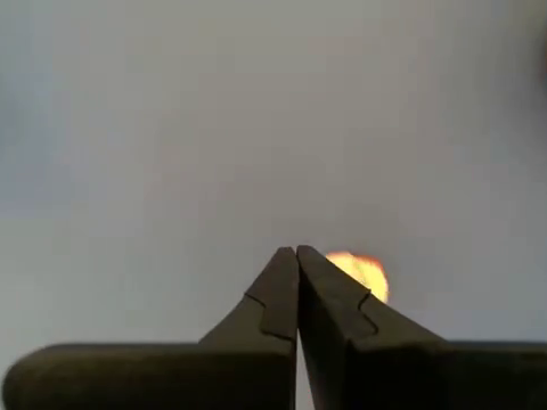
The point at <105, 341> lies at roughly 157 millimetres from the camera.
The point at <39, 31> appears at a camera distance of 153 millimetres.
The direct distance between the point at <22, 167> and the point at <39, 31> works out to 60 millimetres.
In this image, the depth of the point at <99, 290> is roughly 156 millimetres.
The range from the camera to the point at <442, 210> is 155 millimetres.
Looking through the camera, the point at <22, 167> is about 155 millimetres away.
